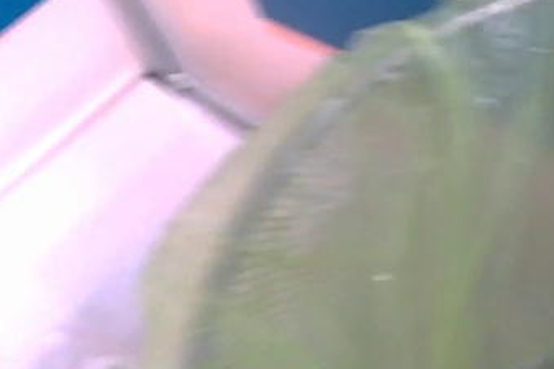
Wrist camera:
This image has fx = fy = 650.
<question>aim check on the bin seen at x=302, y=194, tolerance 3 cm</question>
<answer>no</answer>
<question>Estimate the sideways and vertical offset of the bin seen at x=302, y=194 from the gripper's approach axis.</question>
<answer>0.3 cm right; 4.2 cm down</answer>
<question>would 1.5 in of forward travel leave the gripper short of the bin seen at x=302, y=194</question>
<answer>yes</answer>
